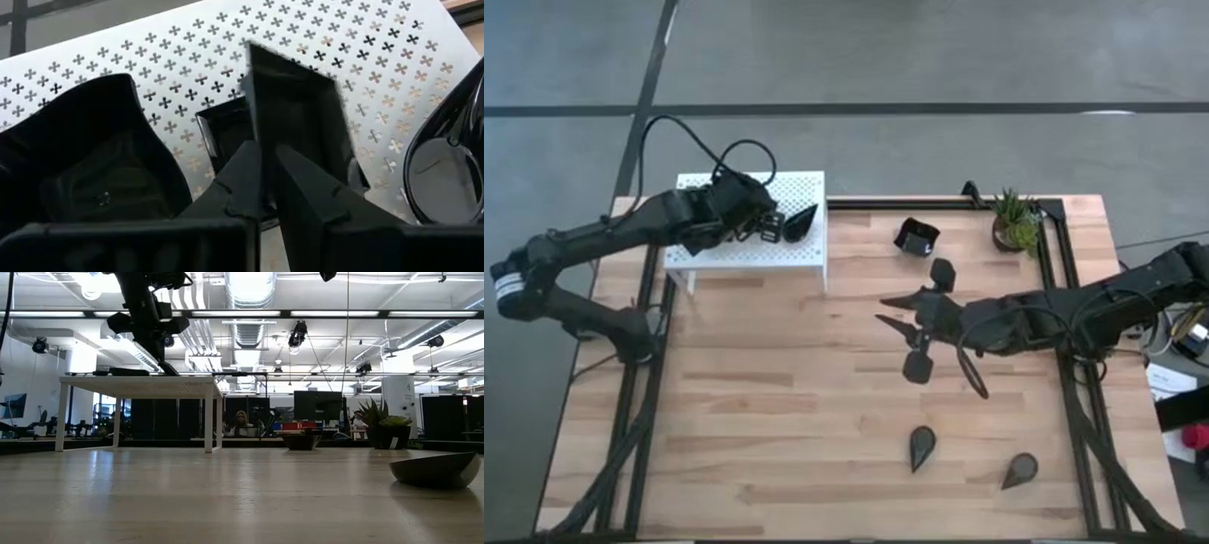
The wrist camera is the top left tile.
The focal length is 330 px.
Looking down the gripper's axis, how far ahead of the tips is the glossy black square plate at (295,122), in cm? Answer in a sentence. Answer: The along-axis distance from the fingertips to the glossy black square plate at (295,122) works out to 4.0 centimeters.
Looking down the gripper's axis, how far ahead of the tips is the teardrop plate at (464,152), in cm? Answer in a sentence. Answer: The along-axis distance from the fingertips to the teardrop plate at (464,152) works out to 4.0 centimeters.
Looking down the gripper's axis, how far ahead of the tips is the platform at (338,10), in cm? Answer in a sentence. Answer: The along-axis distance from the fingertips to the platform at (338,10) works out to 11.8 centimeters.
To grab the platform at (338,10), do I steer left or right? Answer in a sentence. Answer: The platform at (338,10) lies to the gripper's right.
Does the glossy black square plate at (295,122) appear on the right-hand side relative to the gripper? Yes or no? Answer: yes
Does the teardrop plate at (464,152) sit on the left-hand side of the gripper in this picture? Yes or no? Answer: no
